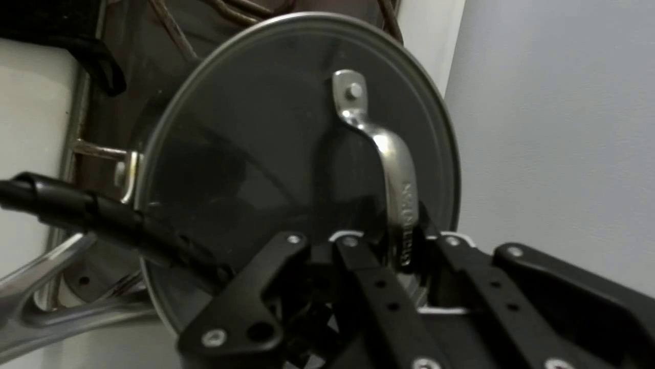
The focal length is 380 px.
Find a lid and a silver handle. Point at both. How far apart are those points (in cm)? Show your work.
Lid: pixel (258, 168), depth ≈ 16.4 cm
Silver handle: pixel (349, 82), depth ≈ 16.0 cm
Difference across the image ≈ 5.4 cm
Depth difference = 16.4 - 16.0 = 0.4 cm
Total distance = √(difference across the image² + depth difference²) = √(5.4² + 0.4²) = 5.4 cm
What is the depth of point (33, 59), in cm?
20.1
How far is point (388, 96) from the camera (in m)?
0.178
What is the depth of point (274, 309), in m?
0.096
